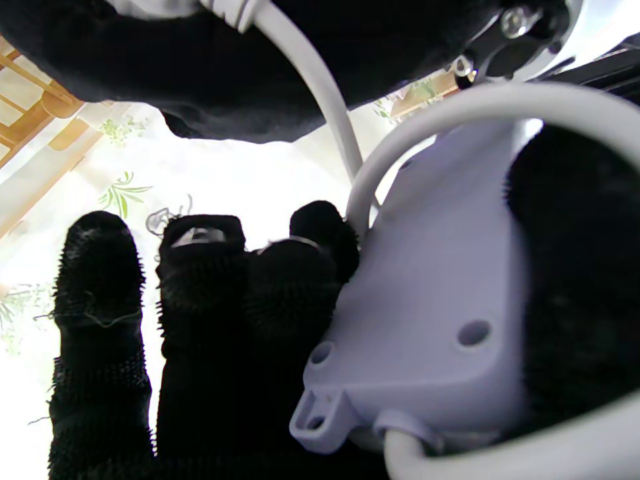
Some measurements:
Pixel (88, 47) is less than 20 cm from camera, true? Yes
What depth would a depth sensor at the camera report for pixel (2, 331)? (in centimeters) 42.0 cm
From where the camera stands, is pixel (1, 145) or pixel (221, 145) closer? Pixel (1, 145)
